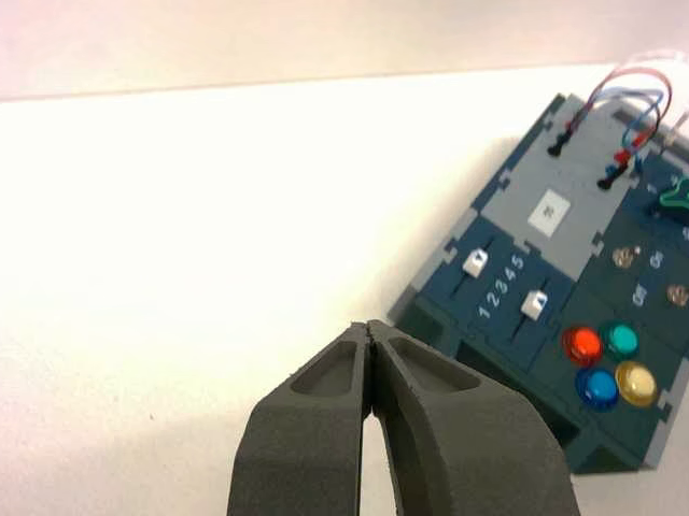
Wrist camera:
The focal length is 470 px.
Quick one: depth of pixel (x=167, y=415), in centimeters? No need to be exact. Approx. 38 cm
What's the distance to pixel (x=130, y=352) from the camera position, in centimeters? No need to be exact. Approx. 40 cm
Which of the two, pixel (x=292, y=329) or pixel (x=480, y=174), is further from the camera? Pixel (x=480, y=174)
